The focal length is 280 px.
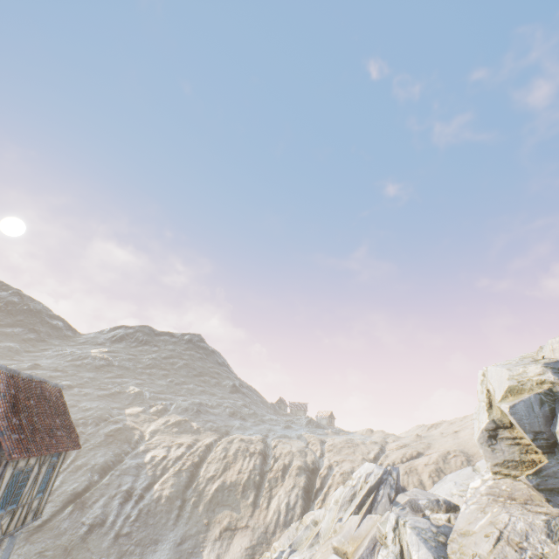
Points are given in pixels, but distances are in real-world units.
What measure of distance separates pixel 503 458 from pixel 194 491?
110ft

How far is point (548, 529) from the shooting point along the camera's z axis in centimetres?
1593

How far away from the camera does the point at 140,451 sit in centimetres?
4144

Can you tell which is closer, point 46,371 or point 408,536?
point 408,536

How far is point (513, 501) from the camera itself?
18.7 m

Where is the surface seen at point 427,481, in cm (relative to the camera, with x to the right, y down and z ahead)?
(1826, 2494, 3447)

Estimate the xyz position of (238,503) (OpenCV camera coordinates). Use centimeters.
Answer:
(-506, 2730, 3406)

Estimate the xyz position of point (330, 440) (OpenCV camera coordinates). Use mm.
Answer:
(9889, 31188, 54094)

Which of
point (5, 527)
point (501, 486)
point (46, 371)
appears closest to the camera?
point (5, 527)

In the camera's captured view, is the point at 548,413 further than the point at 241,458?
No

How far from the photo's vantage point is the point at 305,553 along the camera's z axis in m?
25.4

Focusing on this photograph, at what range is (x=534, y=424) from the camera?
1848cm

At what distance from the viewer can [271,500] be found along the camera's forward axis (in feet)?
114

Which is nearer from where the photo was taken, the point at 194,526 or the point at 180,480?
the point at 194,526

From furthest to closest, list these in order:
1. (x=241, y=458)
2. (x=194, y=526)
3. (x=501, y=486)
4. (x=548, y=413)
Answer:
(x=241, y=458) → (x=194, y=526) → (x=501, y=486) → (x=548, y=413)

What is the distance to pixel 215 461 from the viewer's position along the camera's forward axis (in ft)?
136

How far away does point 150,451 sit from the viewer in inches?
1671

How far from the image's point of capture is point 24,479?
460 inches

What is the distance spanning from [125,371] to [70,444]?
74.4m

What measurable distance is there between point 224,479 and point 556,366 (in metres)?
38.4

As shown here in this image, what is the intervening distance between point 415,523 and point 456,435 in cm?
4040

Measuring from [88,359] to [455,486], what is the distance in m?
86.9

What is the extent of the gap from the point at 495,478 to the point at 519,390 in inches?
281
